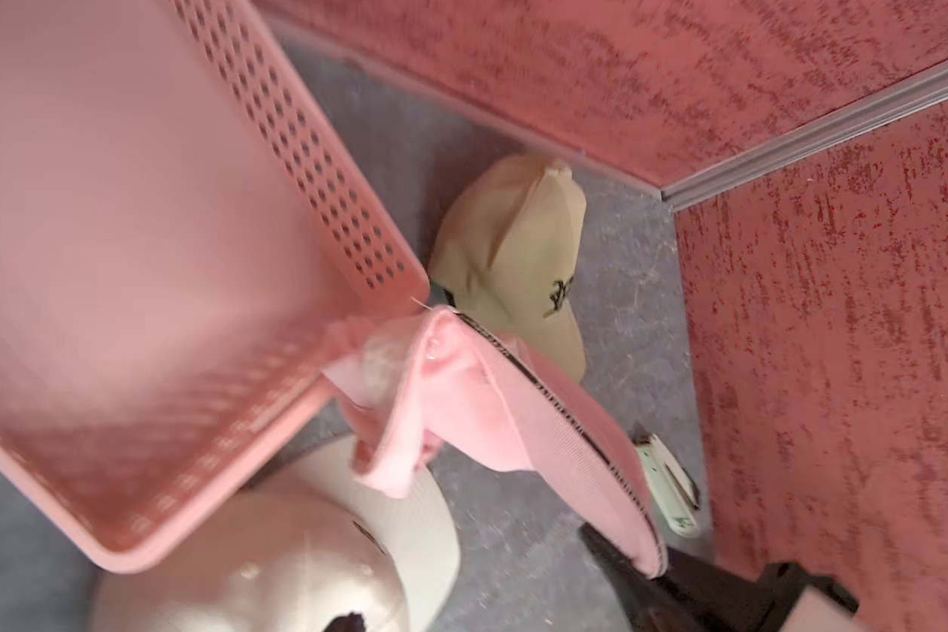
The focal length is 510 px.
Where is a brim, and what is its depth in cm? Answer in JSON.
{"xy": [413, 527], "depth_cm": 44.1}
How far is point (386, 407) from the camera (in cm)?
22.7
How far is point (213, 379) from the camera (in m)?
0.354
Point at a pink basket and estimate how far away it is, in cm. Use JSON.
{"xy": [87, 219], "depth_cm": 31.9}
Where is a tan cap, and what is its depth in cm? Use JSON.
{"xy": [307, 551], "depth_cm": 28.6}
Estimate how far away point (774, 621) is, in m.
0.206
